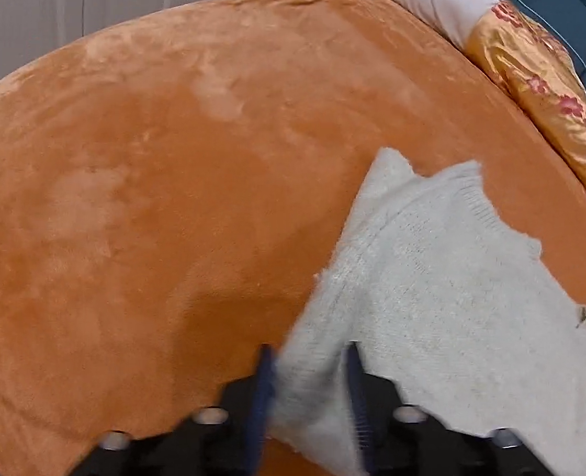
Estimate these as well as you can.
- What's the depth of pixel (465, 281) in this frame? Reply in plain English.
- From the lens, pixel (465, 281) is about 20.5 centimeters away.
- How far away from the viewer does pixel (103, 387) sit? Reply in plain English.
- Seen from the camera, pixel (103, 387) lies at a depth of 11.3 centimeters.
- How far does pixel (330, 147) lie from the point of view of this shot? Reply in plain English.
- Along the camera's viewing axis, pixel (330, 147) is 24.2 centimeters out.
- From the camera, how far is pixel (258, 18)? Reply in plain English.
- Pixel (258, 18) has a depth from the camera of 32.8 centimeters.
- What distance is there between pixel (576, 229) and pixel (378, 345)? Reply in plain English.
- The distance from pixel (576, 229) to pixel (378, 345) is 55.0 centimeters.
